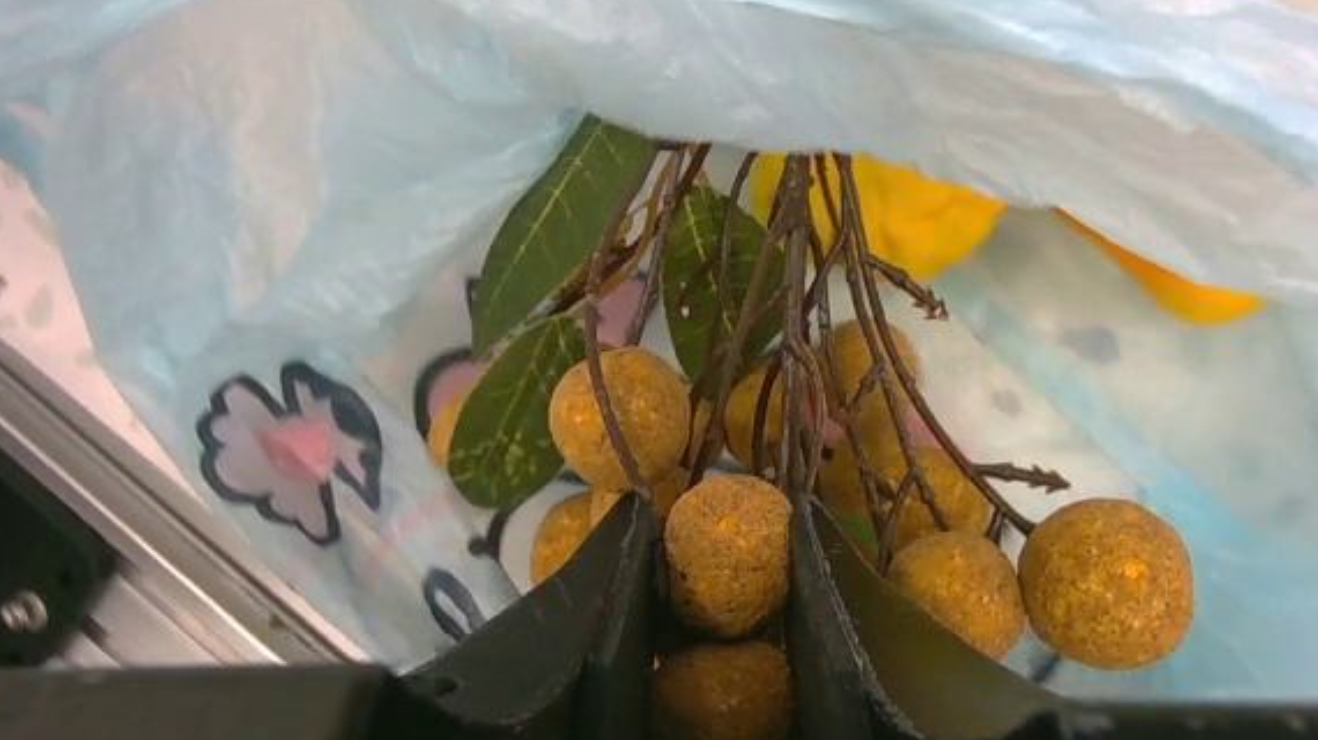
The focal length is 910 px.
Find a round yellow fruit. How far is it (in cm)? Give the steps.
Location: (1106, 567)
Edge pixels: (1020, 585), (1191, 585)
Size in pixels = 1191 - 1020 = 171 px
True size ~ 2.3 cm
Depth = focal length * true size / size in pixels = 910 * 2.3 / 171 = 12.2 cm
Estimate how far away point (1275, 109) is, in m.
0.119
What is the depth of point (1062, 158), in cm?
13.2
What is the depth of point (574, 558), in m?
0.111
